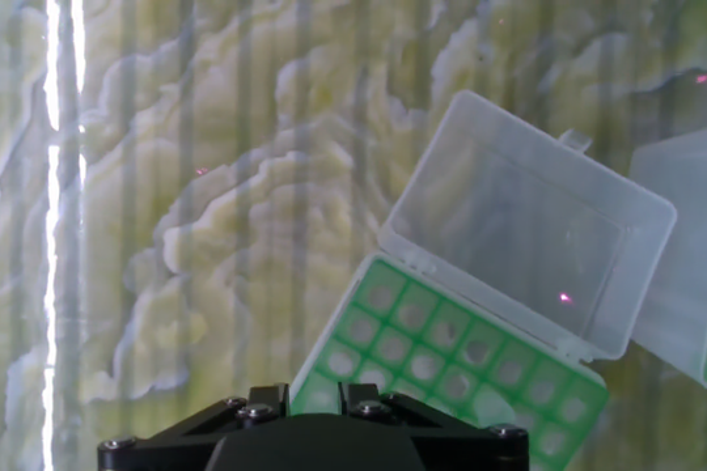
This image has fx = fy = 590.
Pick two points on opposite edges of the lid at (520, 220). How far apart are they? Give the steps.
Actual span ≈ 15.3 cm
Opposite edges: (418, 164), (644, 288)
Apparent span = √((644 - 418)² + (288 - 164)²) = 258 px
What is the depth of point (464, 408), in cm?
26.7
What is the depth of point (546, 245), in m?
0.388
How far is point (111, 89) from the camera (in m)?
0.403
